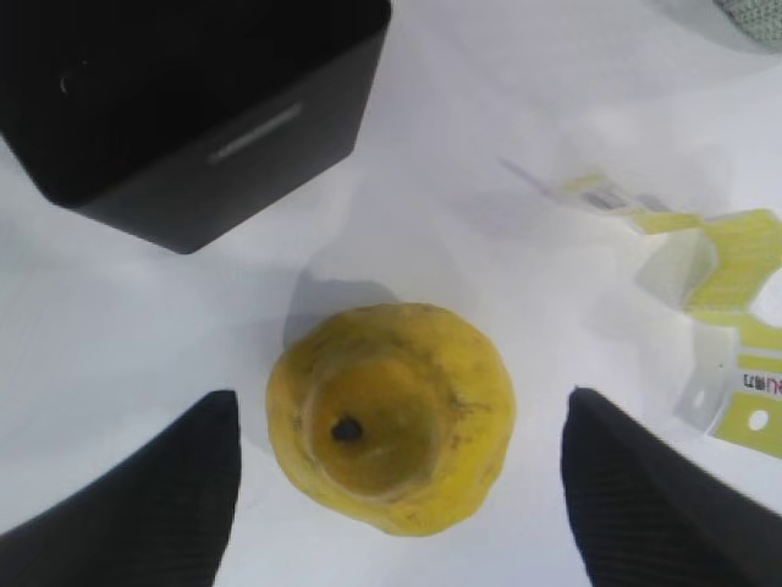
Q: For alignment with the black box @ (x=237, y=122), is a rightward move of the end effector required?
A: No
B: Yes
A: A
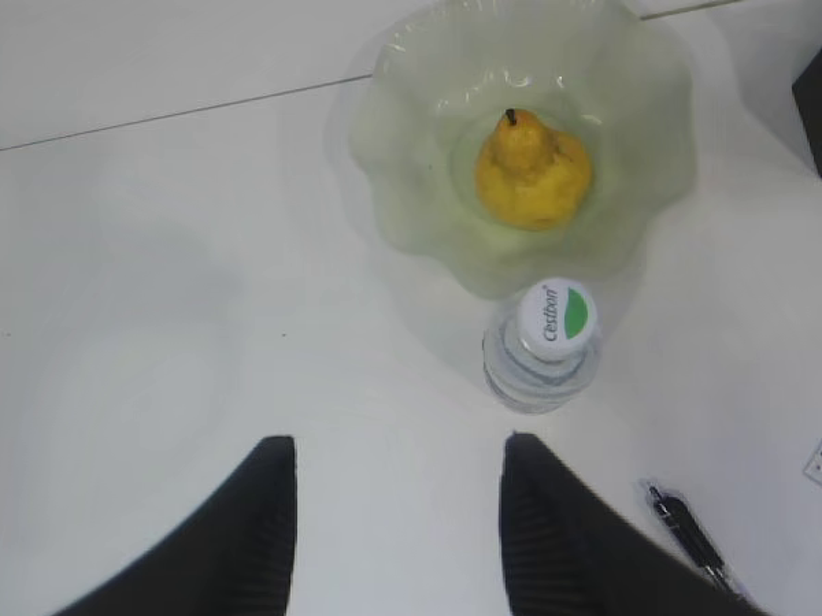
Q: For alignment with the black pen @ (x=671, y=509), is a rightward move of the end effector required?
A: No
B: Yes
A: B
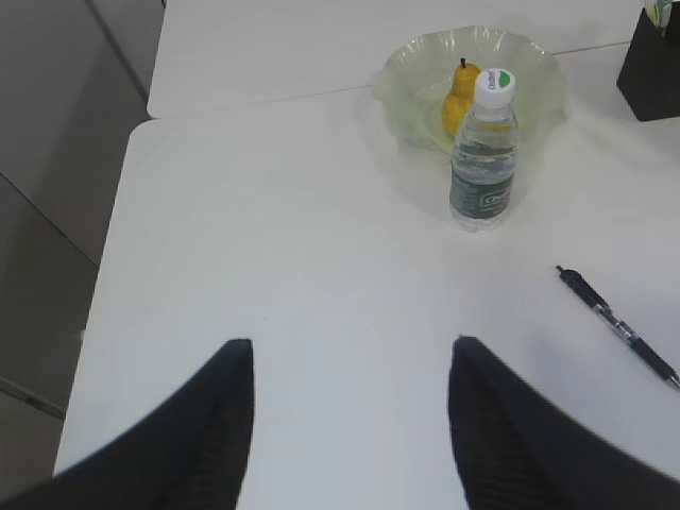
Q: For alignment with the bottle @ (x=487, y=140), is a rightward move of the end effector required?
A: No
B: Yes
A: B
